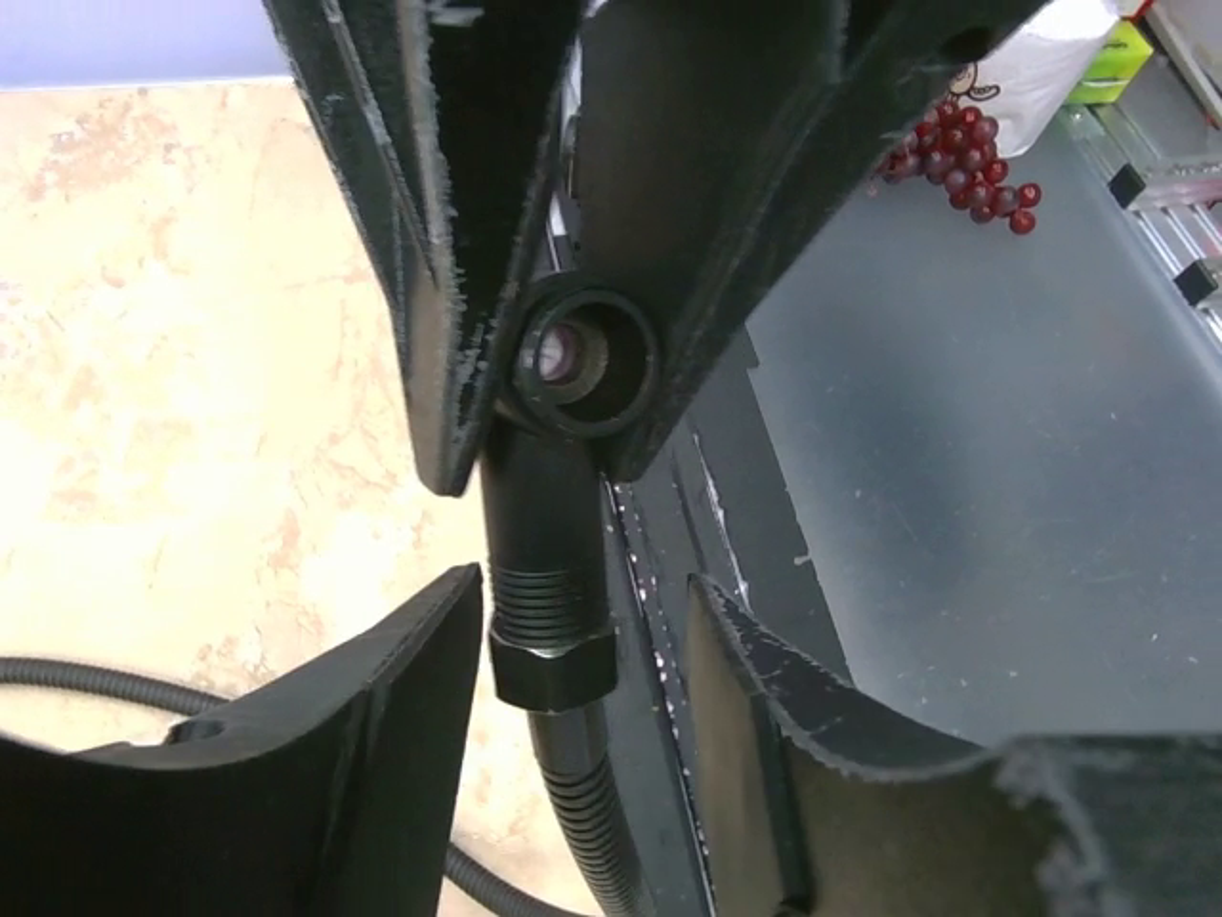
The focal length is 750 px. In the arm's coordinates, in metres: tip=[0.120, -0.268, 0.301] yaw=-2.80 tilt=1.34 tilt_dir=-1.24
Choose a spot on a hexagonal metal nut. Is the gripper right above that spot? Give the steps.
Hexagonal metal nut: at (541, 679)
Spot straight below the gripper: (582, 587)
Offset right in the image ~ -0.007 m
Offset up in the image ~ -0.022 m
Image right, in the arm's axes = (cos(yaw), sin(yaw)) = (cos(-2.80), sin(-2.80)) = (-0.942, -0.335)
Image up, in the arm's axes = (-sin(yaw), cos(yaw)) = (0.335, -0.942)
Move = offset right * image right + offset up * image up = -0.007 * (-0.942, -0.335) + (-0.022) * (0.335, -0.942) = (-0.001, 0.023) m
New position = tip + move = (0.120, -0.268) + (-0.001, 0.023) = (0.119, -0.245) m
Length of the move = sqrt((-0.001)**2 + 0.023**2) = 0.023 m
Lined up (within 0.02 m)? 0.023 >= 0.02, so no
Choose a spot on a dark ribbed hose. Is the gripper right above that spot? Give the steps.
Dark ribbed hose: at (482, 887)
Spot straight below the gripper: (582, 587)
Offset right in the image ~ -0.040 m
Offset up in the image ~ -0.058 m
Image right, in the arm's axes = (cos(yaw), sin(yaw)) = (cos(-2.80), sin(-2.80)) = (-0.942, -0.335)
Image up, in the arm's axes = (-sin(yaw), cos(yaw)) = (0.335, -0.942)
Move = offset right * image right + offset up * image up = -0.040 * (-0.942, -0.335) + (-0.058) * (0.335, -0.942) = (0.018, 0.068) m
New position = tip + move = (0.120, -0.268) + (0.018, 0.068) = (0.138, -0.200) m
Length of the move = sqrt(0.018**2 + 0.068**2) = 0.070 m
Lined up (within 0.02 m)? 0.070 >= 0.02, so no
